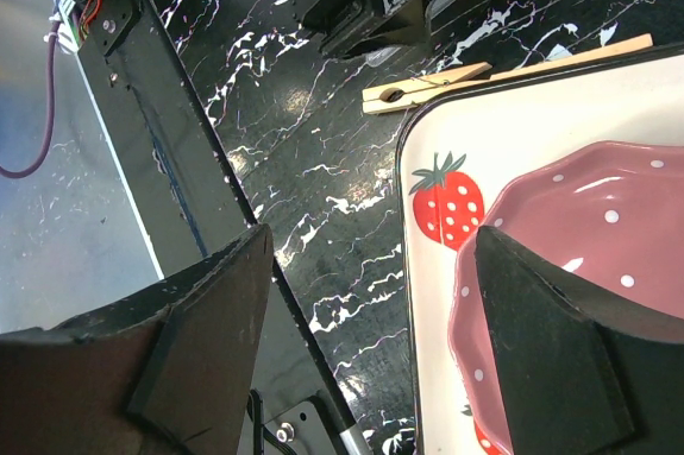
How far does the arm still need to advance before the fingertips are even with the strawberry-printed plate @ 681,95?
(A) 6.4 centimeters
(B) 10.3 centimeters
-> (B) 10.3 centimeters
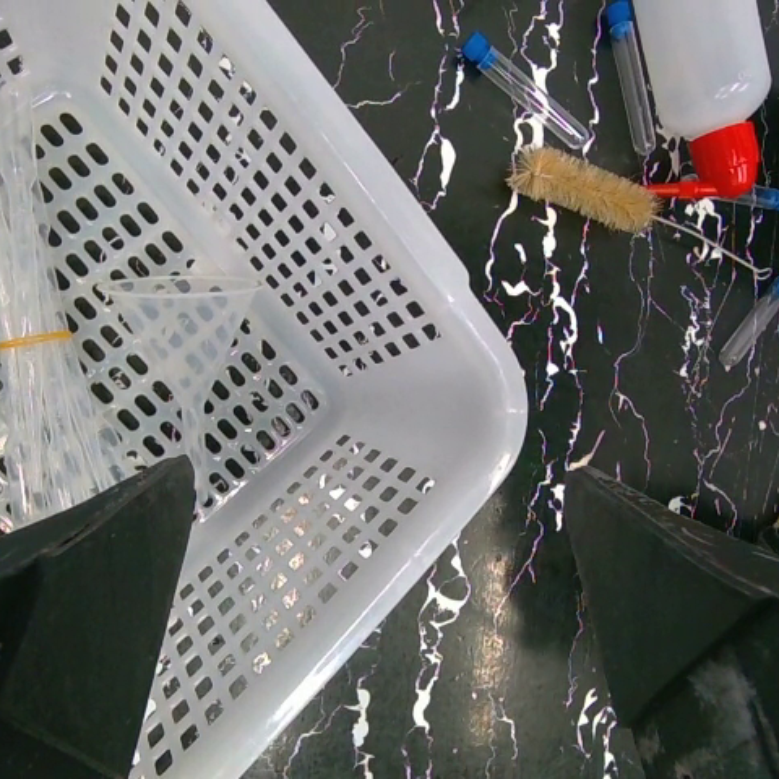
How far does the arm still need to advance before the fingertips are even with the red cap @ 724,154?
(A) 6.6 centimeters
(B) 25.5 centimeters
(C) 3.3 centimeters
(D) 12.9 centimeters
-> (B) 25.5 centimeters
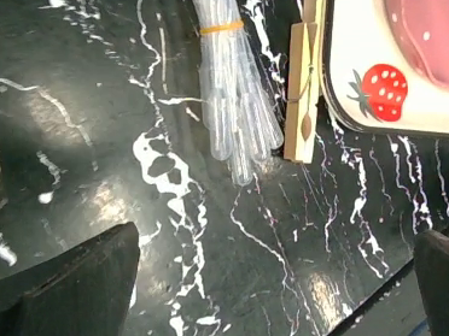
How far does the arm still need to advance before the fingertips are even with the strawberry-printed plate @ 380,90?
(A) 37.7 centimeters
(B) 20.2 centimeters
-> (B) 20.2 centimeters
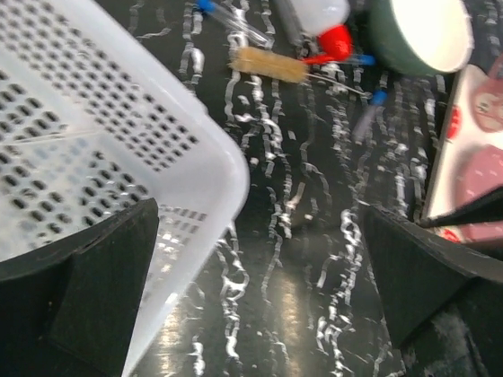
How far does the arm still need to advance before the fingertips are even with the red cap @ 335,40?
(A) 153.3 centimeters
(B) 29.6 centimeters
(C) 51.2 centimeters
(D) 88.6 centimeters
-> (B) 29.6 centimeters
